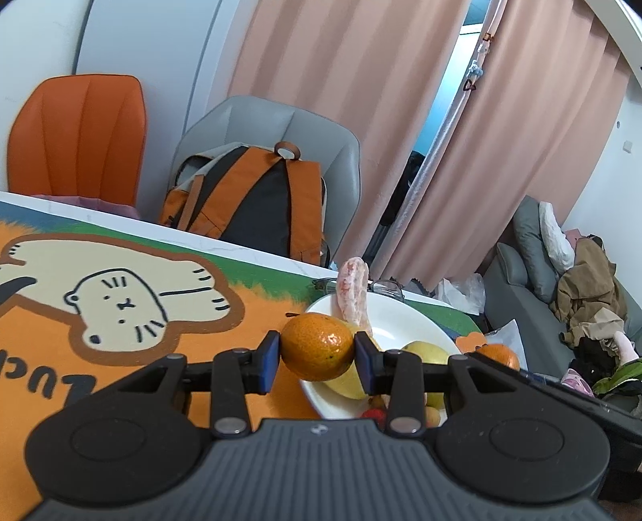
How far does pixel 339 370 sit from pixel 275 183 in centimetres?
55.4

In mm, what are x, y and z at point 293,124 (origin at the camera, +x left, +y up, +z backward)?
(65, 372, -718)

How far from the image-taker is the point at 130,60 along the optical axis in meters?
0.631

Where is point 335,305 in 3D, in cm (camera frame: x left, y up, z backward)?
(-1.9, -4.1, -32.1)

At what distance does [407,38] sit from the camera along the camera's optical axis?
1.042 m

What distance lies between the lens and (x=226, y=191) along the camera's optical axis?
1.915ft

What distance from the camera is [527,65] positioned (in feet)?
3.439

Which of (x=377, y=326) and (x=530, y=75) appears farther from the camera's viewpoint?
(x=530, y=75)

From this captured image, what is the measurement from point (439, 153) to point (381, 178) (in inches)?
13.40

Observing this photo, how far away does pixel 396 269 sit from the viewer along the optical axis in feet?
6.040

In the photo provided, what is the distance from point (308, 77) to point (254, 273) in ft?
3.808

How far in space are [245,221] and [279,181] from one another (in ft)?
0.403

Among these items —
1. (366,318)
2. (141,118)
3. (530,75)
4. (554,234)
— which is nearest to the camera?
(366,318)

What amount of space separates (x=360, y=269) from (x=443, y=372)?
243 millimetres

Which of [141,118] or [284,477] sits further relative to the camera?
[141,118]

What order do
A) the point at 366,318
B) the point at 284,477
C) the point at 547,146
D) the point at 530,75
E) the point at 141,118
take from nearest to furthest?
1. the point at 284,477
2. the point at 366,318
3. the point at 141,118
4. the point at 530,75
5. the point at 547,146

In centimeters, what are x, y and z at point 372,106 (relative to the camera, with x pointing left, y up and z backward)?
(-25.9, 76.0, -124.7)

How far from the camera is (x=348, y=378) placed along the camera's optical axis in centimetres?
23.8

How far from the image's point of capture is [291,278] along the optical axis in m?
0.394

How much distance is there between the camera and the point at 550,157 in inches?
56.38

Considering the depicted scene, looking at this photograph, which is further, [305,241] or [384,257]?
[384,257]

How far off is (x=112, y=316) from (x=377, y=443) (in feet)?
0.939

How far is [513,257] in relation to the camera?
167.4 centimetres
